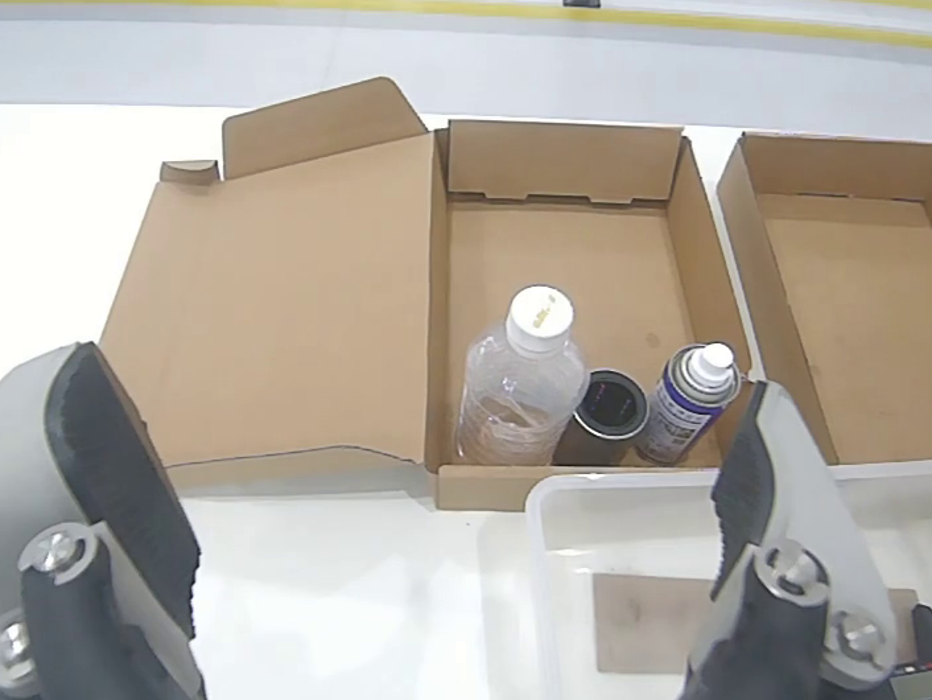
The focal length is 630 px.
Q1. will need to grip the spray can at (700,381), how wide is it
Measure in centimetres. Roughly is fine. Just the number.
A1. 4

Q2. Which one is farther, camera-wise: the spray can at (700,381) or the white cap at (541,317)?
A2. spray can

